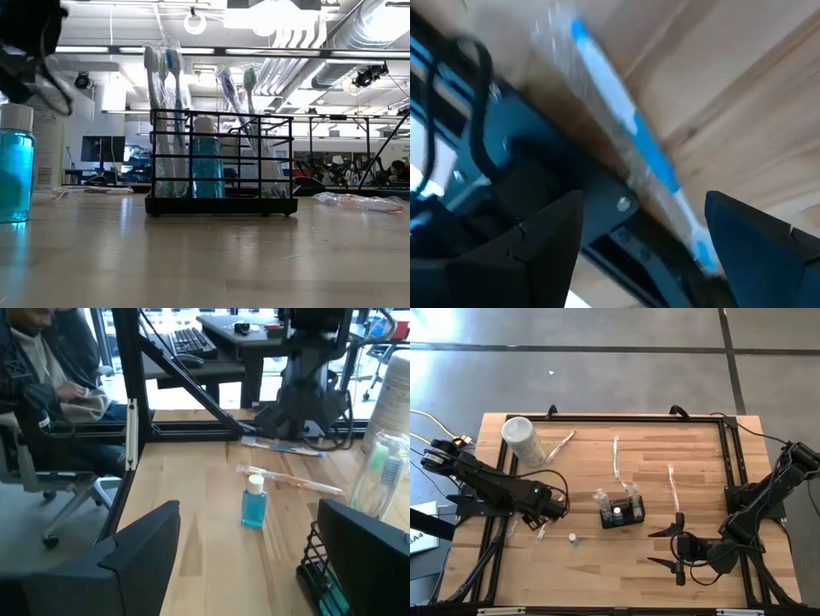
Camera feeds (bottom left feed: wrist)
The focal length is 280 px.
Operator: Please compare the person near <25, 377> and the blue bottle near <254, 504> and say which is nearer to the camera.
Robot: The blue bottle is closer to the camera.
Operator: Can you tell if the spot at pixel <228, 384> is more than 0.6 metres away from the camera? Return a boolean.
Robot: true
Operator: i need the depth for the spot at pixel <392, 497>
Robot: 0.252 metres or so.
